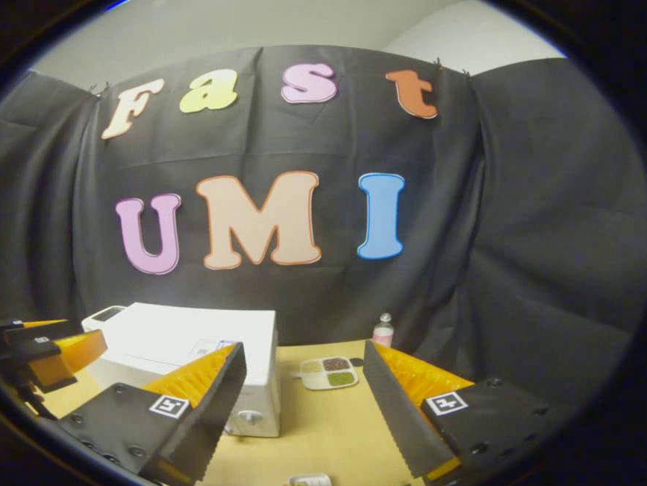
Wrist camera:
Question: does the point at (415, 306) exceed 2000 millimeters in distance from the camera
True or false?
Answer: False.

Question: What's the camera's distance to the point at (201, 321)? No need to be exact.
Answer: 463 millimeters.

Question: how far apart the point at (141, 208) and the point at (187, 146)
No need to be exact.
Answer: 268 millimeters.

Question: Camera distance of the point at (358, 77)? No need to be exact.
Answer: 658 millimeters.

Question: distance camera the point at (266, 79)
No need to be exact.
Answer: 609 millimeters.

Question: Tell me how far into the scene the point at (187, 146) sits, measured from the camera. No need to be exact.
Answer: 596 millimeters.

